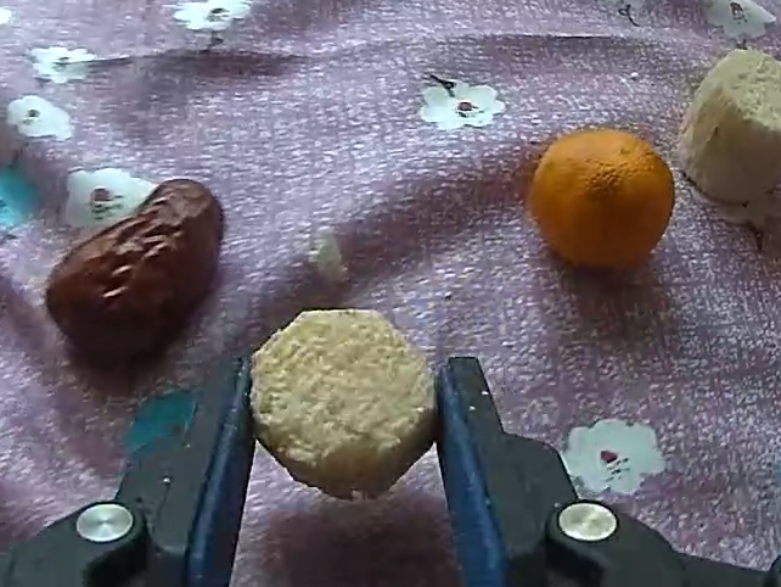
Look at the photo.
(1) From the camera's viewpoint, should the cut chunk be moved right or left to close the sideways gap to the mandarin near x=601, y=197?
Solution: Left.
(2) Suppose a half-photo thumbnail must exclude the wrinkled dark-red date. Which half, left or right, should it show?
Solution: Right.
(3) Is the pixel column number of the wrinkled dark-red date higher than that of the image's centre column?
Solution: No.
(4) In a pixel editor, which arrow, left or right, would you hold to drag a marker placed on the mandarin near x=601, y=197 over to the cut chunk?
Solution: Right.
